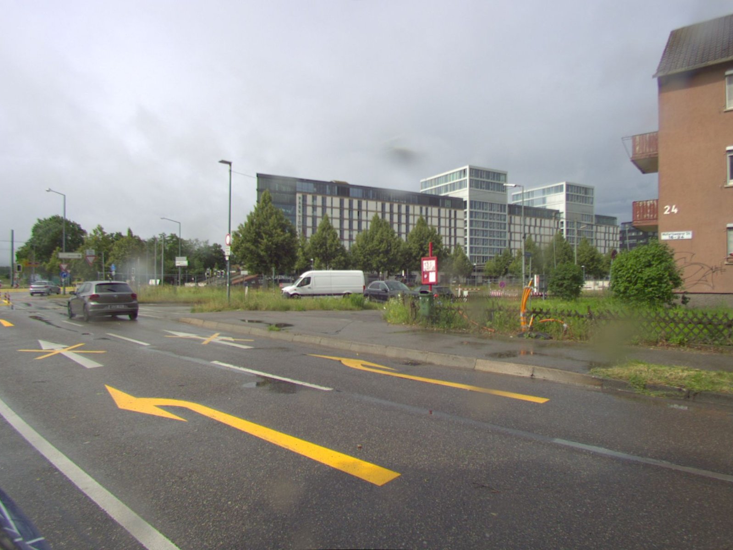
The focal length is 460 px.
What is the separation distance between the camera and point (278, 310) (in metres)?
22.0

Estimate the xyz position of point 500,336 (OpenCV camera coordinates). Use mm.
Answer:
(3321, 1483, 11377)

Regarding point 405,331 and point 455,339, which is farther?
point 405,331

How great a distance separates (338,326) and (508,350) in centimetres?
521

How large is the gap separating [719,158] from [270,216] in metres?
58.1

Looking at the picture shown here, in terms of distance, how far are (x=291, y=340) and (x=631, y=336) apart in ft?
24.9

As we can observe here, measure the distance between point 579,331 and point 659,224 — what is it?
1106cm

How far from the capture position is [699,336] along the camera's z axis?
9.38 m

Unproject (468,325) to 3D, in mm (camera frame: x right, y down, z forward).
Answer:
(2727, 1318, 12260)

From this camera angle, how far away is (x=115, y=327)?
49.2ft

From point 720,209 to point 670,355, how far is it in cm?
1202

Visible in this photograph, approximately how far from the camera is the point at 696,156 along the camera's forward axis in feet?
57.7

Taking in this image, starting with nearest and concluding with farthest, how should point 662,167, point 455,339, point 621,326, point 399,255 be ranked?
point 621,326, point 455,339, point 662,167, point 399,255

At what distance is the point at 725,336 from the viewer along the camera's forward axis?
29.1 ft

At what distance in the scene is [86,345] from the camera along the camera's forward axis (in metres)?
10.6

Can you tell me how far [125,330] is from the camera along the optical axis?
14106 millimetres

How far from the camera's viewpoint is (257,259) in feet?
215

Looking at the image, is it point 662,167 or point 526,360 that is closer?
point 526,360

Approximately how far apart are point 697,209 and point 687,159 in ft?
6.38

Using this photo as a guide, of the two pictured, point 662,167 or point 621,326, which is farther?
point 662,167

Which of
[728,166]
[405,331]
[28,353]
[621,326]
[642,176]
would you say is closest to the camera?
[28,353]

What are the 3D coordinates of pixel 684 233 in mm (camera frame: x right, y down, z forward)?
(12238, -1557, 17784)

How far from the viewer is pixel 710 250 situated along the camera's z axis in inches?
680
